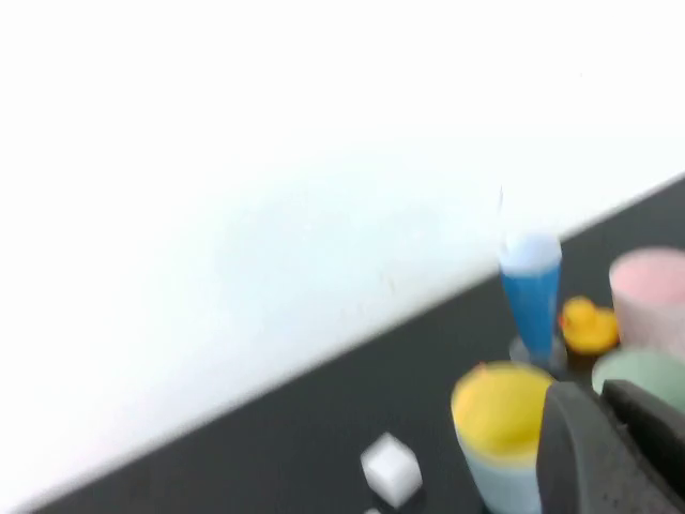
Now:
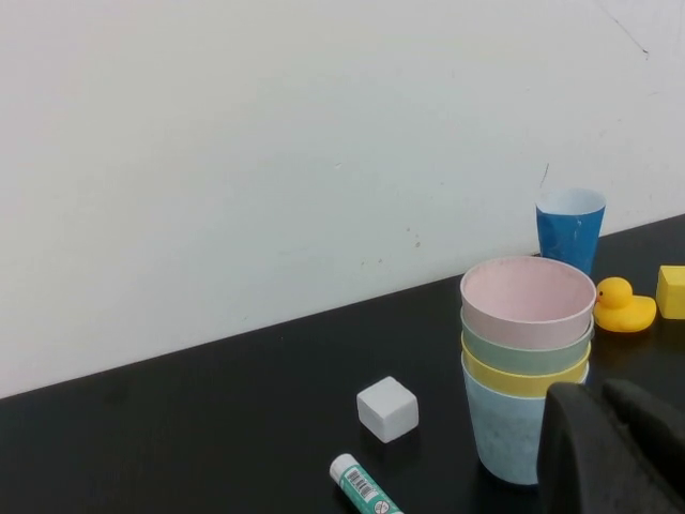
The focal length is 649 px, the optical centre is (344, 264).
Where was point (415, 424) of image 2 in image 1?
[420, 485]
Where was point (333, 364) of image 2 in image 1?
[334, 422]
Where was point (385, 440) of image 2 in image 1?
[396, 506]
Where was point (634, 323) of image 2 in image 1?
[599, 343]
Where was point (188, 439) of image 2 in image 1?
out of view
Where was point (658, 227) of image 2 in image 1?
[613, 216]
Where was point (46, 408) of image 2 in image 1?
[78, 512]
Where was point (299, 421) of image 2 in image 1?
[313, 492]
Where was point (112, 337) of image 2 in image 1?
[124, 432]
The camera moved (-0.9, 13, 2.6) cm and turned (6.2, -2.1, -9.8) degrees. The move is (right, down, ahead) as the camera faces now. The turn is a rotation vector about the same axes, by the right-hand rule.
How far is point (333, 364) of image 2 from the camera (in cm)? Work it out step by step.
Match in image 1: (334, 422)
Lens distortion: small
Without the rotation = (334, 422) rotated by (-6.2, 2.1, 9.8) degrees = (324, 496)
Parallax in y = 496 - 364 = 132 px
Pixels from centre = 496 - 264 = 232 px
Depth = (focal length * move down - pixels from centre * move ahead) / parallax = (649 * 13 - 232 * 2.6) / 132 = (8437 - 603.2) / 132 = 7833.8 / 132 = 59.3 cm
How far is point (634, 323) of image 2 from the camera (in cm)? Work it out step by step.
Match in image 1: (599, 343)
Lens distortion: small
Without the rotation = (599, 343) rotated by (-6.2, 2.1, 9.8) degrees = (609, 463)
Parallax in y = 463 - 323 = 140 px
Pixels from centre = 463 - 264 = 199 px
Depth = (focal length * move down - pixels from centre * move ahead) / parallax = (649 * 13 - 199 * 2.6) / 140 = (8437 - 517.4) / 140 = 7919.6 / 140 = 56.6 cm
